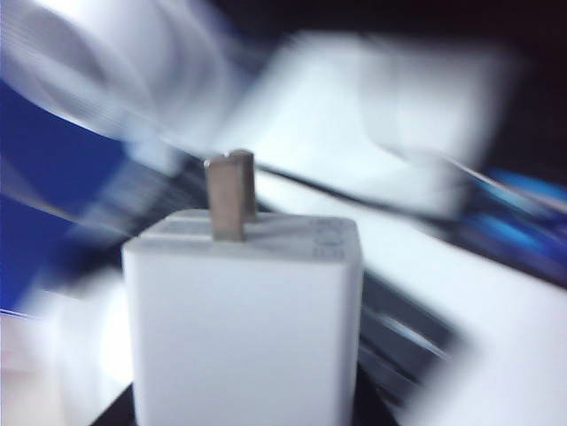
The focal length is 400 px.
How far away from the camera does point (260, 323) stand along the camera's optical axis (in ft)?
0.240

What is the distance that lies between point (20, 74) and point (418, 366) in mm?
526

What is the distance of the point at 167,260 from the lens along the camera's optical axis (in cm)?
7.2

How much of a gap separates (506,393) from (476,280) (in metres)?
0.074

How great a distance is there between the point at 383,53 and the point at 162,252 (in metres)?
0.455

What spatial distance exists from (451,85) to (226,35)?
28.3cm

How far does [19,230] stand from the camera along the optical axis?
582 millimetres

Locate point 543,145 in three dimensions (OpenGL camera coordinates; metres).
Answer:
(0.187, 0.048, -0.297)

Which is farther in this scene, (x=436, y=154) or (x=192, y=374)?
(x=436, y=154)

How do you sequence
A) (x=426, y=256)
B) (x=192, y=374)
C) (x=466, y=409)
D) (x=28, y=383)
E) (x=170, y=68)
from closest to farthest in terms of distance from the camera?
1. (x=192, y=374)
2. (x=466, y=409)
3. (x=426, y=256)
4. (x=170, y=68)
5. (x=28, y=383)

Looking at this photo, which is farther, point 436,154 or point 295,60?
point 295,60

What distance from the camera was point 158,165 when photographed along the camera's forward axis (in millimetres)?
625

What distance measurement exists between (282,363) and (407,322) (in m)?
0.231

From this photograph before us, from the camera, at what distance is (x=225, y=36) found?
0.509m

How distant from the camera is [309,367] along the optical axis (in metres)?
0.074

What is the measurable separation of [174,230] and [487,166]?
0.295m

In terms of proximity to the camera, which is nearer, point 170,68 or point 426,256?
point 426,256

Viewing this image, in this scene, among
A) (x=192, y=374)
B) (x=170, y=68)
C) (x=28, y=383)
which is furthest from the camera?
(x=28, y=383)

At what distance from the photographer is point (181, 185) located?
551 mm

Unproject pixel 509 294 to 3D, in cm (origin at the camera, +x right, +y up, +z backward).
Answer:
(14.8, -5.5, -27.1)

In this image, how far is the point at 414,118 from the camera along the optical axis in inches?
15.39

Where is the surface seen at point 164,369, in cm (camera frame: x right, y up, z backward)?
(-2.3, -3.0, -7.6)

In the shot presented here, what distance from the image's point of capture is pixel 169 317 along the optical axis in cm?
7.5
